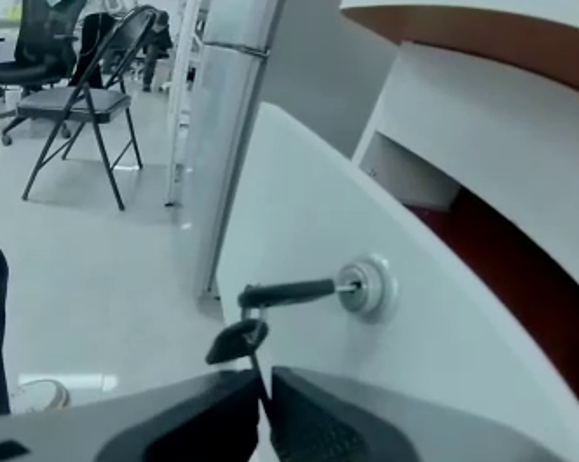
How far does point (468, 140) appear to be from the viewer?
14.4 cm

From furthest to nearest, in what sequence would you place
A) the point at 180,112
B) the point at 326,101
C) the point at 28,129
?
1. the point at 28,129
2. the point at 180,112
3. the point at 326,101

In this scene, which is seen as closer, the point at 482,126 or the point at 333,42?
the point at 482,126

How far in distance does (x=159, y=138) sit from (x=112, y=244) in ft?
3.750

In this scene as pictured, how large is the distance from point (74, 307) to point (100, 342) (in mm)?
146

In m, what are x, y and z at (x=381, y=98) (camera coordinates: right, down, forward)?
(0.080, -0.113, 0.209)

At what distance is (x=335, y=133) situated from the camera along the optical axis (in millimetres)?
575

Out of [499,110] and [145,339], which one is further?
[145,339]

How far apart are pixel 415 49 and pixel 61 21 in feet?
6.756

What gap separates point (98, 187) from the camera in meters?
1.043

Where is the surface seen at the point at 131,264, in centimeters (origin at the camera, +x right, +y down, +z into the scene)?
(-52.8, 11.2, 78.9)

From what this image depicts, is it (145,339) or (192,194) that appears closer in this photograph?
(145,339)

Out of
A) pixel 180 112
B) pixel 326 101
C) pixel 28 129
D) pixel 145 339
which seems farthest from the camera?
pixel 28 129

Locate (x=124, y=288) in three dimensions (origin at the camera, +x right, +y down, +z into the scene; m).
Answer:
(-0.504, 0.179, 0.709)

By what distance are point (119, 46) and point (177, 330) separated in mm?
1112

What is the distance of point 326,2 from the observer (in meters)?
0.381

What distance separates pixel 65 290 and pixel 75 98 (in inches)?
25.25

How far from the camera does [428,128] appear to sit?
17.0 cm

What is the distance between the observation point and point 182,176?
921mm

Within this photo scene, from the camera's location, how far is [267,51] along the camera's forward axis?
0.407 metres

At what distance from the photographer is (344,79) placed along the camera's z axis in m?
0.496

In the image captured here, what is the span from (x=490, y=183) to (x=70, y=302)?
0.907 metres

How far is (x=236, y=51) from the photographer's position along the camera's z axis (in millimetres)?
397
